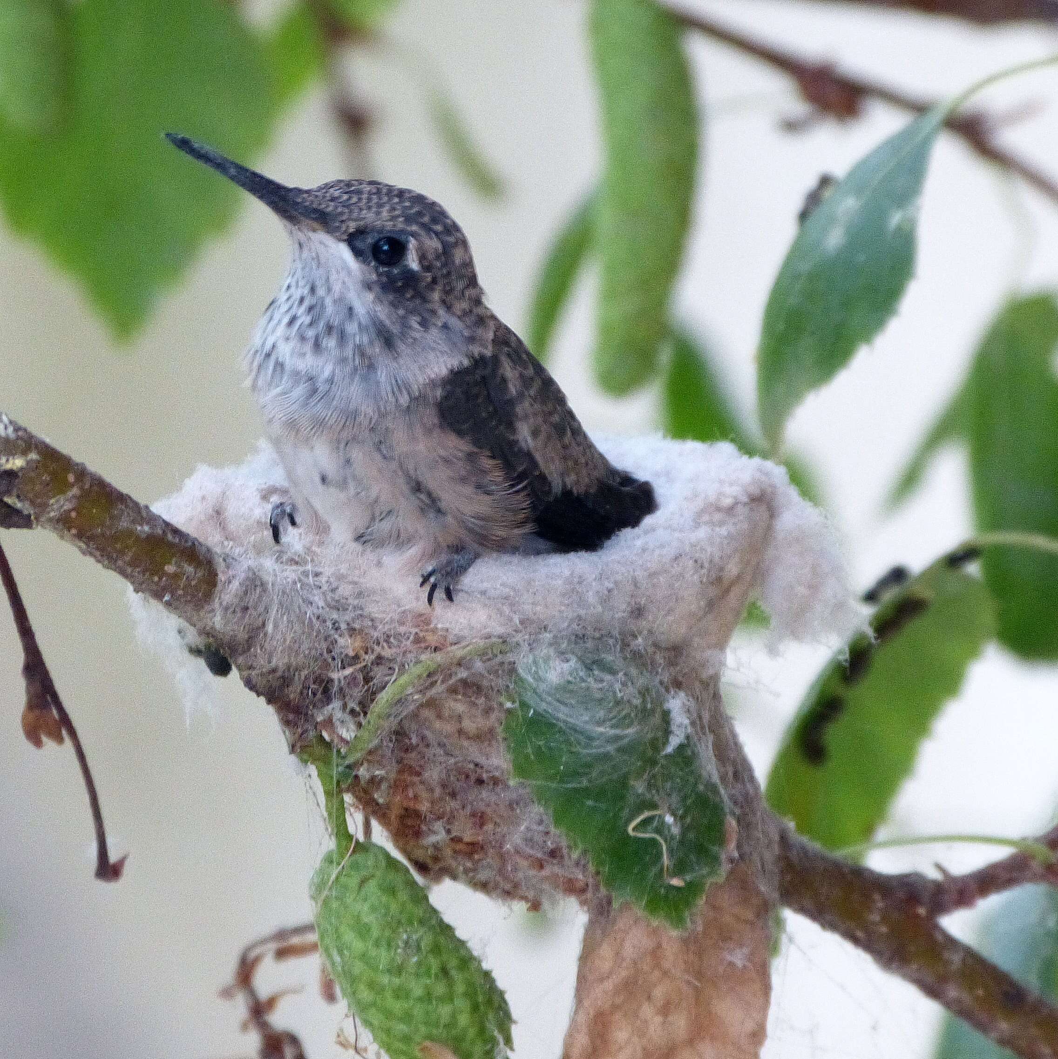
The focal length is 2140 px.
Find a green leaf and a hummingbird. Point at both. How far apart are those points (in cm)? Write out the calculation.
Green leaf: pixel (843, 272), depth ≈ 16.8 cm
Hummingbird: pixel (412, 392), depth ≈ 18.2 cm
Offset across the image ≈ 3.6 cm
Depth offset = 18.2 − 16.8 = 1.4 cm
Straight-line distance = √(offset across the image² + depth offset²) = √(3.6² + 1.4²) = 3.9 cm
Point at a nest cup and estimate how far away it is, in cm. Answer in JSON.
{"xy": [514, 603], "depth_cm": 17.9}
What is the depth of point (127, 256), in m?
0.23
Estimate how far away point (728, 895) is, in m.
0.16
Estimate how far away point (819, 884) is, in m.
0.17
